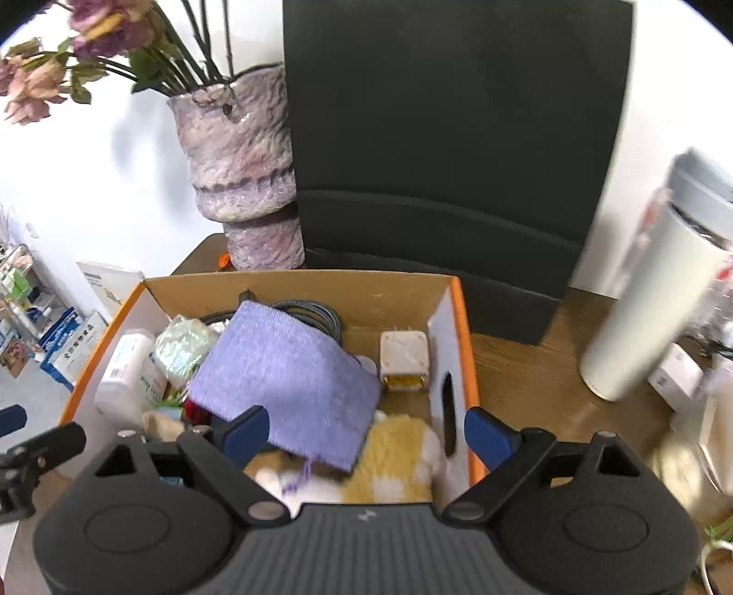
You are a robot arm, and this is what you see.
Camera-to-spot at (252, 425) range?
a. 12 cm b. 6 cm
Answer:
a
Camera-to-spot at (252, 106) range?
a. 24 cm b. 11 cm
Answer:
a
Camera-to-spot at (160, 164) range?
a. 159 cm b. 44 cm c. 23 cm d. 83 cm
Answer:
b
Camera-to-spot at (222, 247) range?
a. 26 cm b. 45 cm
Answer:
b
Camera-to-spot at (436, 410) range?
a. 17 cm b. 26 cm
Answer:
b
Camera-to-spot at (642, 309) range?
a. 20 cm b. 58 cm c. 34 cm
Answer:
a
